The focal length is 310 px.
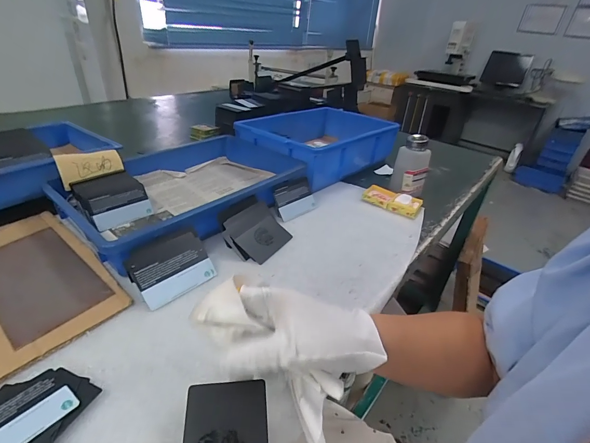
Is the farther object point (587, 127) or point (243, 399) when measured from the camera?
point (587, 127)

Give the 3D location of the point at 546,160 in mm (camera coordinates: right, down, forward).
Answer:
(1810, -436, 2236)

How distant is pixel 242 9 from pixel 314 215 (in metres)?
1.891

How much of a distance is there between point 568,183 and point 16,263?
2784 mm

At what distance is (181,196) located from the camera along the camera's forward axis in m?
0.577

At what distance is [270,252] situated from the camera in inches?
17.95

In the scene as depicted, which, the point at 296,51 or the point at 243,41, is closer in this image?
the point at 243,41

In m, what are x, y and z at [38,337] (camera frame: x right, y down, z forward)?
(-0.255, 0.115, 0.308)

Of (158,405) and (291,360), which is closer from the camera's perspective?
(291,360)

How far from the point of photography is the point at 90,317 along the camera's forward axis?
13.29 inches

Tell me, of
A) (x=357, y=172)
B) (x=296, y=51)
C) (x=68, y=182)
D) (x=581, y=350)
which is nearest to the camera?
(x=581, y=350)

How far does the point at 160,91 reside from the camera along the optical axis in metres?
2.119

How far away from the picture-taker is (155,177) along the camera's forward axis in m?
0.603

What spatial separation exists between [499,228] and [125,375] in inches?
89.20

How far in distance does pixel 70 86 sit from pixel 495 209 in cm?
251.9

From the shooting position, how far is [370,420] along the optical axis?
51.1 centimetres

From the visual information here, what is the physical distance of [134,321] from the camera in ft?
1.126

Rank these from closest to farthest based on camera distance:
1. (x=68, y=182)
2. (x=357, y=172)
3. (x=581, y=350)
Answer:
(x=581, y=350), (x=68, y=182), (x=357, y=172)

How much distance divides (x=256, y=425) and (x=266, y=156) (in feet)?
1.664

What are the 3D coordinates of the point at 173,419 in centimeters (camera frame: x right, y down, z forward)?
(-10.3, 16.8, 26.3)

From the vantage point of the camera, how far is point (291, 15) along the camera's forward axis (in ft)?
7.163

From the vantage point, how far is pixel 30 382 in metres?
0.270

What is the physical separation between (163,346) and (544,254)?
2.070 meters
